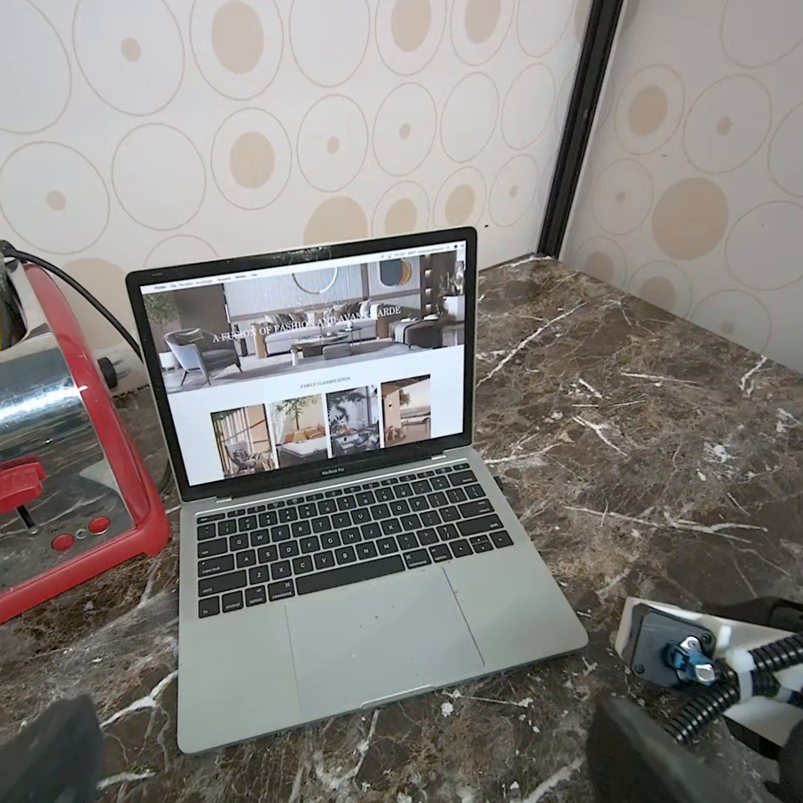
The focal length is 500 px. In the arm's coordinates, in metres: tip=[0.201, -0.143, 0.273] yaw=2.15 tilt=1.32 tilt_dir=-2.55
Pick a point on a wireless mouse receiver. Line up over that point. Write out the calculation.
Wireless mouse receiver: pixel (498, 483)
Going straight down, the gripper lands: below the image
Offset right in the image ≈ 0.148 m
Offset up in the image ≈ 0.309 m
Image right, in the arm's axes = (cos(yaw), sin(yaw)) = (cos(2.15), sin(2.15)) = (-0.547, 0.837)
Image up, in the arm's axes = (-sin(yaw), cos(yaw)) = (-0.837, -0.547)
Move = offset right × image right + offset up × image up = 0.148 × (-0.547, 0.837) + 0.309 × (-0.837, -0.547) = (-0.340, -0.045) m
New position = tip + move = (0.201, -0.143) + (-0.340, -0.045) = (-0.139, -0.188) m
Distance to move = √((-0.340)² + (-0.045)²) = 0.343 m
Lined up before moving (within 0.02 m)? 0.343 ≥ 0.02, so no
